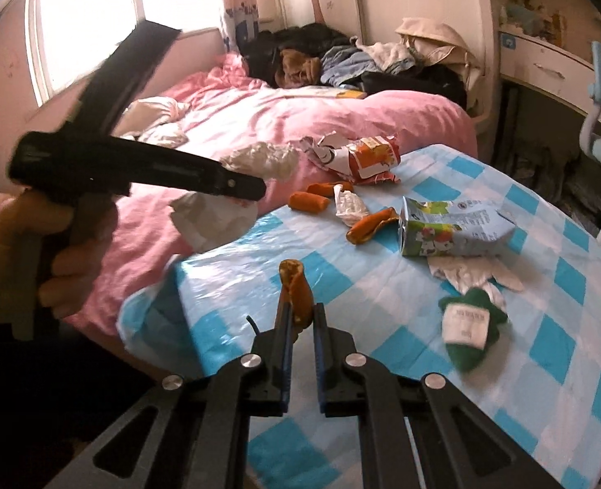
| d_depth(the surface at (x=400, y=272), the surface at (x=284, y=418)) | 8.1 centimeters |
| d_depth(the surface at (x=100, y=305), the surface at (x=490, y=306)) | 7.6 centimeters |
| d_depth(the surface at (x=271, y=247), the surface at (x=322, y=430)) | 13.1 centimeters |
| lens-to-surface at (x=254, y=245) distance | 26.8 centimeters |
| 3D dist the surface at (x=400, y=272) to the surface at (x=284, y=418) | 15.9 centimeters |
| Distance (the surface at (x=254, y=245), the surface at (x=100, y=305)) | 20.8 centimeters |
